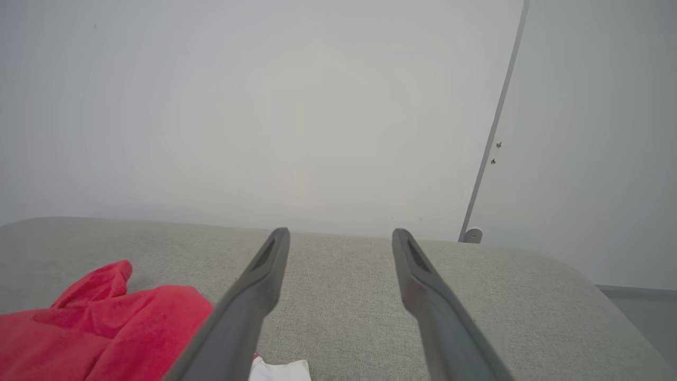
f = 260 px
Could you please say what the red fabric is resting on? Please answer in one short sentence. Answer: The red fabric is resting on a grey surface.
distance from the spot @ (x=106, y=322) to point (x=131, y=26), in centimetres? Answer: A string stretched from the spot @ (x=106, y=322) to point (x=131, y=26) would measure 53.4 cm.
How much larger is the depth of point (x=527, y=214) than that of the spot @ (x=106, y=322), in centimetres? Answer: Point (x=527, y=214) sits deeper in the scene than the spot @ (x=106, y=322), by 40.3 cm.
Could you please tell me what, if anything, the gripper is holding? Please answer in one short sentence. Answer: The gripper isn't holding anything; its fingers are open.
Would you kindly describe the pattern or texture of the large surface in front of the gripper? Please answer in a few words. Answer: Fine, speckled grey texture
